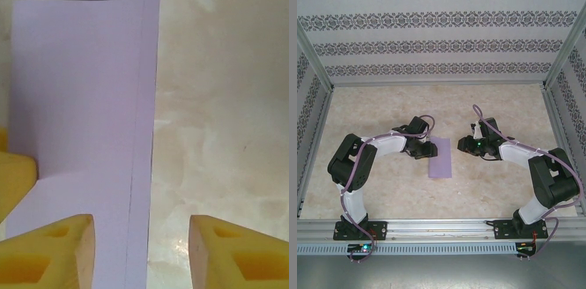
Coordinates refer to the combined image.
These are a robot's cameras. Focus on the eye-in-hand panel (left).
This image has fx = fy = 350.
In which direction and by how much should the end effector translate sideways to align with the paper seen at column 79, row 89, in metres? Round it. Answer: Close to 0.03 metres to the left.
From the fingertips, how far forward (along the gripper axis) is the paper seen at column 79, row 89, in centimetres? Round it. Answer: Approximately 10 centimetres.
